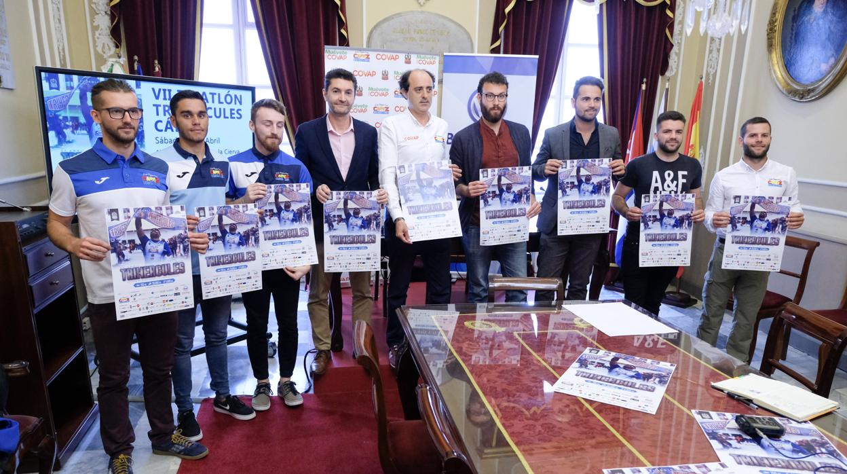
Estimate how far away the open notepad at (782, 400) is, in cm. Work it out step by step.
Opposite edges: (711, 384), (838, 407)
Actual size ≈ 35.5 cm
Size in the image = sqrt((838 - 711)^2 + (407 - 384)^2) = 129 px
Focal length ≈ 490 px
Depth = focal length * actual size / size in the image = 490 * 35.5 / 129 = 134.8 cm
